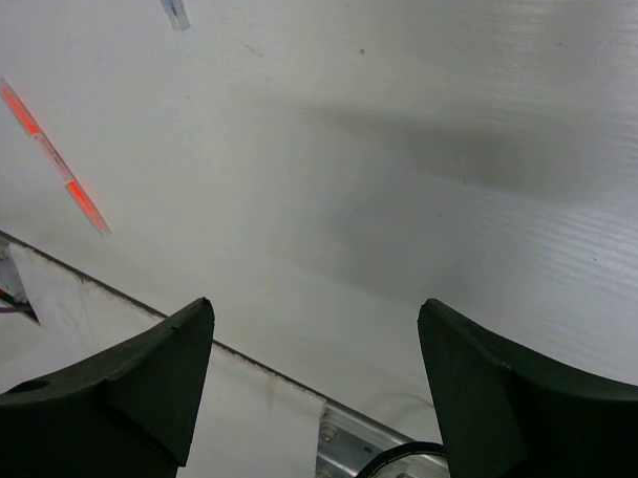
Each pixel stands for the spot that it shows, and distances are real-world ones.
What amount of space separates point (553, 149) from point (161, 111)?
0.747 ft

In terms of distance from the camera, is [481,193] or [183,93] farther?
[183,93]

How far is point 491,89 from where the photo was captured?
17.0cm

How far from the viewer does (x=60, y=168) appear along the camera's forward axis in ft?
1.168

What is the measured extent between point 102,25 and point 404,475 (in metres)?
0.354

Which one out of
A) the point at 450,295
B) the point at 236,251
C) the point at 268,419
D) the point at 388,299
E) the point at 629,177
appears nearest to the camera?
the point at 629,177

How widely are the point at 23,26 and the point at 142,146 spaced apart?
127 millimetres

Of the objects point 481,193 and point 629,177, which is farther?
point 481,193

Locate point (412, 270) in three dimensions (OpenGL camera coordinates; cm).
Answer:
(5.1, -1.8, -22.5)

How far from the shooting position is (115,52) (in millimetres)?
268

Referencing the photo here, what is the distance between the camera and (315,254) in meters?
0.254

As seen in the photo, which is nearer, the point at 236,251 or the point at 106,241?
the point at 236,251

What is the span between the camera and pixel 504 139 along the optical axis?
175mm

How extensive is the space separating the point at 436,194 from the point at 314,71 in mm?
85

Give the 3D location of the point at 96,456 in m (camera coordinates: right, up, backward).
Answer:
(-0.038, -0.038, -0.070)

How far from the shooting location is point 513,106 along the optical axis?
168 millimetres

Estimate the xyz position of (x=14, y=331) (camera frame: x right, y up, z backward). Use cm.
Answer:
(-44.3, -13.5, -59.5)

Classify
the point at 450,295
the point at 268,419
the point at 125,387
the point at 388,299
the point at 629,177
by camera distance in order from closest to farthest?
the point at 125,387
the point at 629,177
the point at 450,295
the point at 388,299
the point at 268,419

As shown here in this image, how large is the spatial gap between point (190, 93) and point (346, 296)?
0.156 metres

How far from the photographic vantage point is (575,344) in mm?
196

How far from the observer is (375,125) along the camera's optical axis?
0.201m

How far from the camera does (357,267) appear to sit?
24.2 cm

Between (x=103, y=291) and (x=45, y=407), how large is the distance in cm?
39.2
